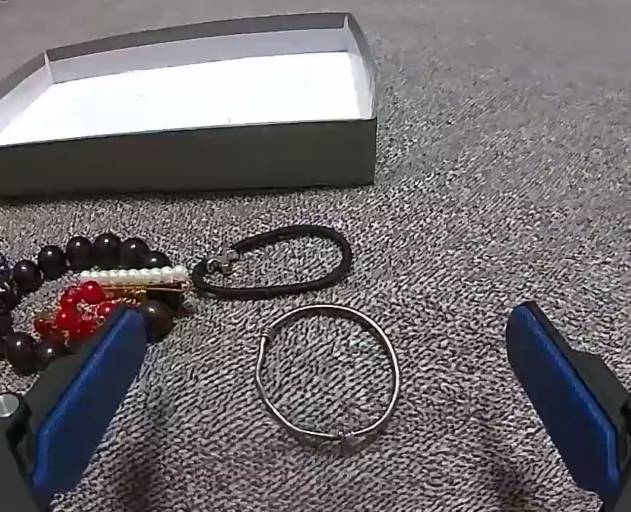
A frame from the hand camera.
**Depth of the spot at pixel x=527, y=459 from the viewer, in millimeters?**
123 millimeters from the camera.

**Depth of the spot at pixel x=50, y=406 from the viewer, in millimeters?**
70 millimeters from the camera.

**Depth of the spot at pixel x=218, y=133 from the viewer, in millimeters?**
196 millimeters from the camera.

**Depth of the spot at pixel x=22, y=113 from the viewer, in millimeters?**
314 millimeters from the camera.

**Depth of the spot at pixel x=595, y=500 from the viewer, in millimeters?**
108 millimeters from the camera.

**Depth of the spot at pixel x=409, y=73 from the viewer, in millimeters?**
317 millimeters from the camera.

